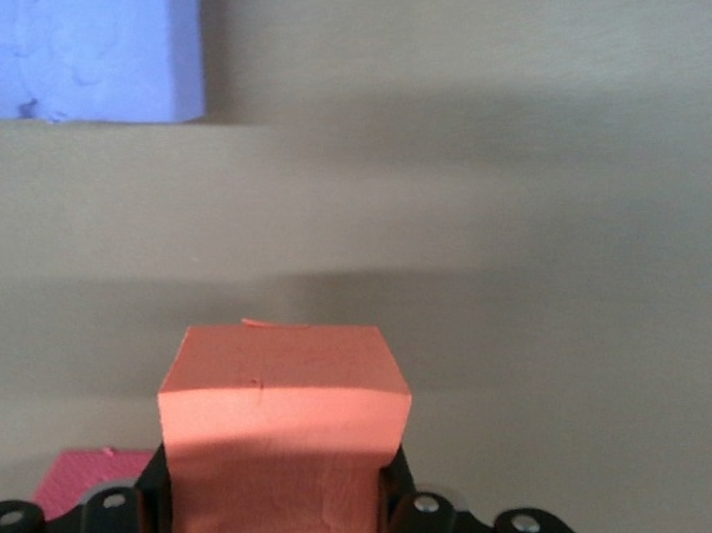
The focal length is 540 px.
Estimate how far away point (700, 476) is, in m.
0.30
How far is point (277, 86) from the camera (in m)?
0.23
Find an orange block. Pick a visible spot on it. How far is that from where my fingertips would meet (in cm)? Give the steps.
Where the fingertips would meet: at (283, 474), depth ≈ 16.4 cm
Orange block: at (283, 417), depth ≈ 12.8 cm
Forward = object depth − fingertip depth = 12.8 − 16.4 = -3.6 cm
Right of the fingertips ≈ 0.2 cm
Down from the fingertips ≈ -2.7 cm
Distance = √(forward² + right² + down²) = √((-3.6)² + 0.2² + (-2.7)²) = 4.5 cm
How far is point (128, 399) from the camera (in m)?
0.27
